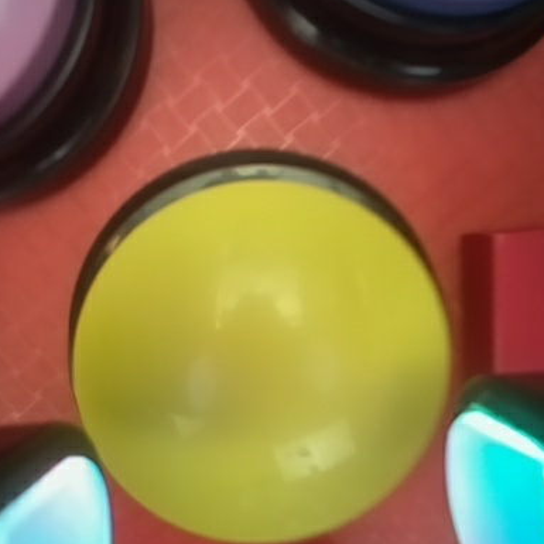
Query: Determine the physical width of the yellow button. Use cm.
Result: Probably around 7.0 centimetres.
Query: How far would I have to move to get from the red block at pixel (543,298) to the yellow button at pixel (262,359) in a straight line in cm?
Result: Looks like 7.0 centimetres.
